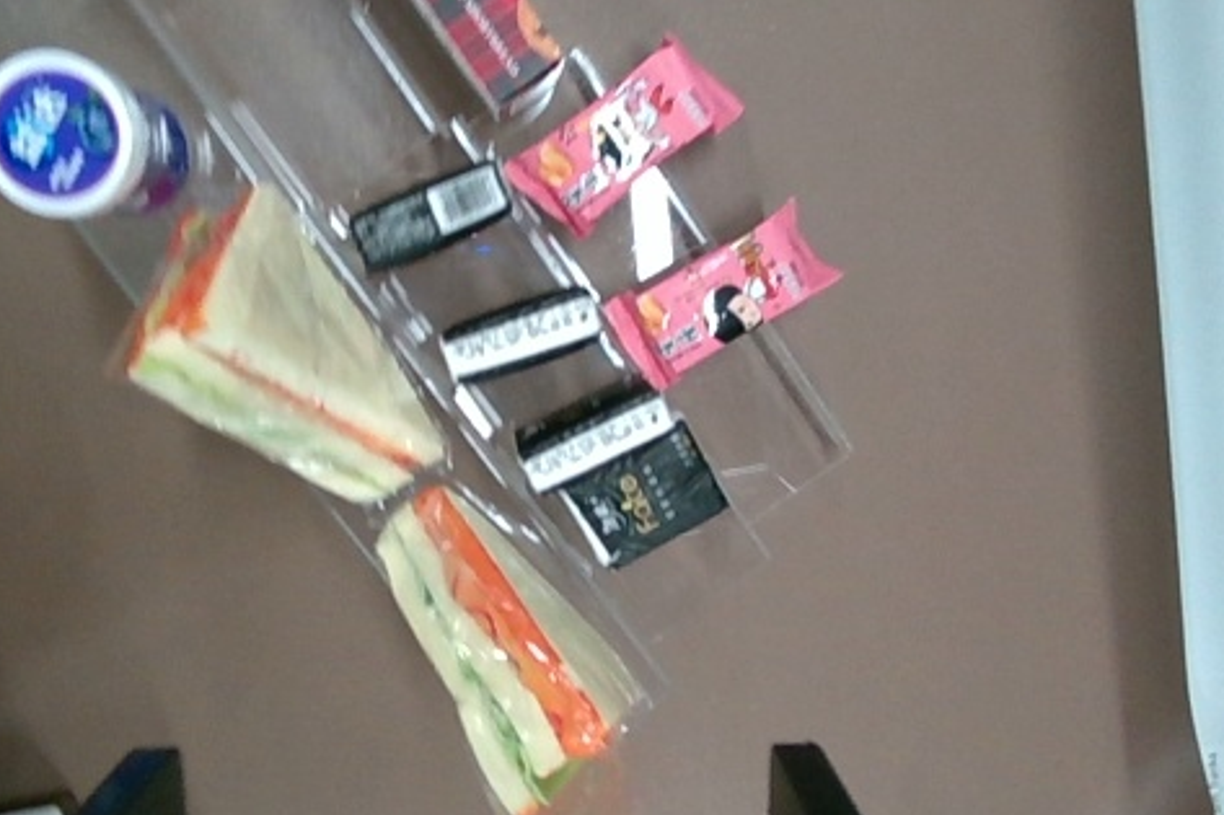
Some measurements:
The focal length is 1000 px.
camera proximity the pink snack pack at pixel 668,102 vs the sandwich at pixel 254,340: sandwich
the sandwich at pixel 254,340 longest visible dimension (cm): 13
